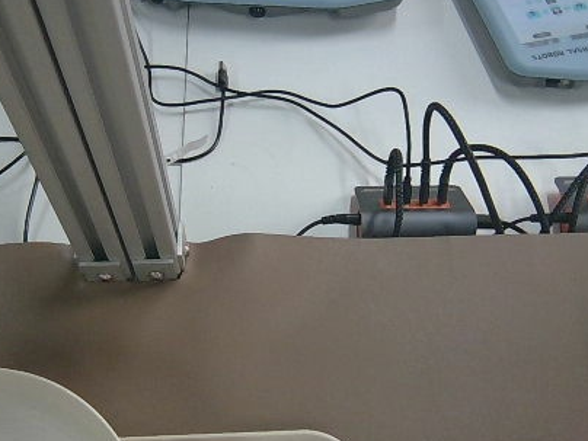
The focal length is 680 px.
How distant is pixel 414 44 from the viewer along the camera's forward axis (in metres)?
0.715

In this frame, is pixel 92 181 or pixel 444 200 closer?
pixel 92 181

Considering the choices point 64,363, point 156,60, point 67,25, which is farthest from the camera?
point 156,60

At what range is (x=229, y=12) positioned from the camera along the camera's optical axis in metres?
0.737

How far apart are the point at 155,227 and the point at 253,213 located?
206mm

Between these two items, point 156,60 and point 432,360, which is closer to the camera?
point 432,360

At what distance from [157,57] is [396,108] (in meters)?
0.246

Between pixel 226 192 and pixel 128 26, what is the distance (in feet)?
1.066

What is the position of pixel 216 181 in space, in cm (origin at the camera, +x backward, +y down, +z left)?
(-61.3, -3.5, 7.0)

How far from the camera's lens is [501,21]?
694 mm

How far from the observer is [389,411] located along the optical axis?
394 millimetres

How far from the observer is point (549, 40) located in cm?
67.6

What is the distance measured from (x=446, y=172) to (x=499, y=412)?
0.224m

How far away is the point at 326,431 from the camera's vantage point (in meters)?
0.386

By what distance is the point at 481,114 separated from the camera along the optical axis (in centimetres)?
66.4

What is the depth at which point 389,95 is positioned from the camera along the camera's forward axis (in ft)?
2.219

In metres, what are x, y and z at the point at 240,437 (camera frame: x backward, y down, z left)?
(-0.375, 0.123, 0.030)

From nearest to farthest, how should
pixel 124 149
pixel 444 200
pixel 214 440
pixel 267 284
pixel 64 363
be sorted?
pixel 124 149, pixel 214 440, pixel 64 363, pixel 267 284, pixel 444 200

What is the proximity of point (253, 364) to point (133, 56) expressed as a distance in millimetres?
199

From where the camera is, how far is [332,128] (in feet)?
2.138

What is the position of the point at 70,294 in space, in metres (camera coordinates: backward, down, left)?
(-0.430, 0.048, 0.145)

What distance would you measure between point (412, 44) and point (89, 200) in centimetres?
45.1

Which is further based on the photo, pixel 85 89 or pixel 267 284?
pixel 267 284
